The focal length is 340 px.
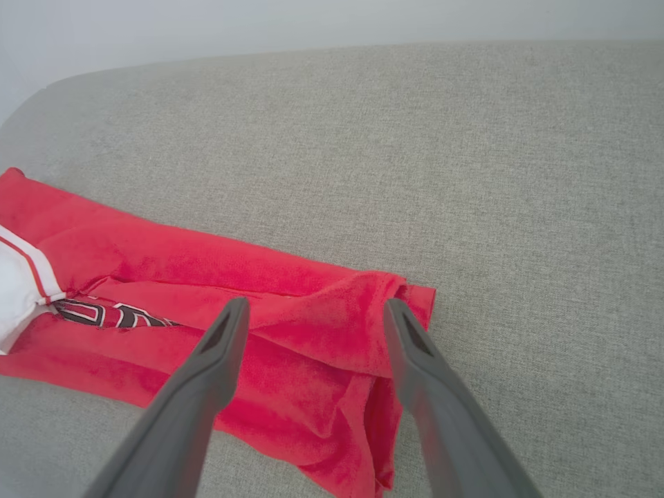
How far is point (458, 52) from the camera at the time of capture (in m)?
0.330

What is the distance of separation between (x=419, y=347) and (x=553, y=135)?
0.244 metres

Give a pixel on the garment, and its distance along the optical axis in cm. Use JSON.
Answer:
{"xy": [146, 263], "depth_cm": 25.7}

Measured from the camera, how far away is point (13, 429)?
0.829ft

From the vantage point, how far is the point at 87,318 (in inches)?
9.84

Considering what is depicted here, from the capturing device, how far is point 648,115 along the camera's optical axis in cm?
25.5

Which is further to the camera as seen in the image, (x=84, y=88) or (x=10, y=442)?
(x=84, y=88)

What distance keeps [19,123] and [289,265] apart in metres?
0.576

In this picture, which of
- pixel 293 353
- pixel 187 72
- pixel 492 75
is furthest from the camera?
pixel 187 72

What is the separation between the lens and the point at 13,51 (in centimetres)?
71.3

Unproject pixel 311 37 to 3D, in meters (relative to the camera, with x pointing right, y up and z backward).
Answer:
(-0.033, 0.342, -0.544)

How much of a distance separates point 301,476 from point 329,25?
1.904 ft

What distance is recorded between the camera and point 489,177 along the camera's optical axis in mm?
247

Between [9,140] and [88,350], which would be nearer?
[88,350]

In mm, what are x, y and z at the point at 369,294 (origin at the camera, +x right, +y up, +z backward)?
(17, -21, -161)

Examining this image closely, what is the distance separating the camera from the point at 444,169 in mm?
256

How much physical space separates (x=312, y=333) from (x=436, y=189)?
0.141m

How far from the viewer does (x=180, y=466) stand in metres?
0.059
